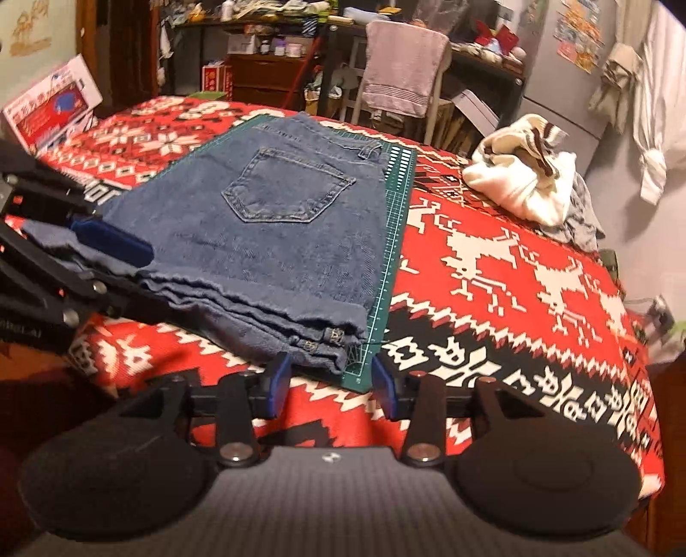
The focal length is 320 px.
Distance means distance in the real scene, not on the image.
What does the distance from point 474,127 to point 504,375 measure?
1.585 m

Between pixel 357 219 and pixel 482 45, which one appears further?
pixel 482 45

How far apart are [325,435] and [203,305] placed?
10.4 centimetres

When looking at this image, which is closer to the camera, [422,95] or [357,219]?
[357,219]

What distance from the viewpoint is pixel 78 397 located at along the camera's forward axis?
5.79 inches

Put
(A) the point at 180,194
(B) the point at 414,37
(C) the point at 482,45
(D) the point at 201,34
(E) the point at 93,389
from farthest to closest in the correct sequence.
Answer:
(D) the point at 201,34, (C) the point at 482,45, (B) the point at 414,37, (A) the point at 180,194, (E) the point at 93,389

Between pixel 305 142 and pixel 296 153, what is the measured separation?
3.4 centimetres

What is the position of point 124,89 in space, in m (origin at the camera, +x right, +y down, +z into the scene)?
(-1.774, -1.656, 1.933)

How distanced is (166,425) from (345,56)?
202.1cm

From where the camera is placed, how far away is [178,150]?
391mm

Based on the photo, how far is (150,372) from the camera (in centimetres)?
17.3

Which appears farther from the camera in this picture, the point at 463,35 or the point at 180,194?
the point at 463,35

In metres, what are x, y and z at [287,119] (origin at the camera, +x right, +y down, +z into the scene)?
(-0.059, -0.223, 0.396)

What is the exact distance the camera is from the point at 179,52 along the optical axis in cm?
180.2

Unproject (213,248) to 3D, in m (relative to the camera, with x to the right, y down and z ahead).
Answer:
(-0.092, -0.026, 0.240)

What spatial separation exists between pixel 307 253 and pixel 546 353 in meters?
0.224

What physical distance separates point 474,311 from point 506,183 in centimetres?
22.5

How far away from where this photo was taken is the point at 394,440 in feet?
0.547

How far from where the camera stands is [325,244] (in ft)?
0.851

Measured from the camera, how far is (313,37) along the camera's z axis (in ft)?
4.433

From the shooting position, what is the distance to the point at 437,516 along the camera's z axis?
0.126ft

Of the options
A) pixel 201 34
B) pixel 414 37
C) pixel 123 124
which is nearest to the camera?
pixel 123 124

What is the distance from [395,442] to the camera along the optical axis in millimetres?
165
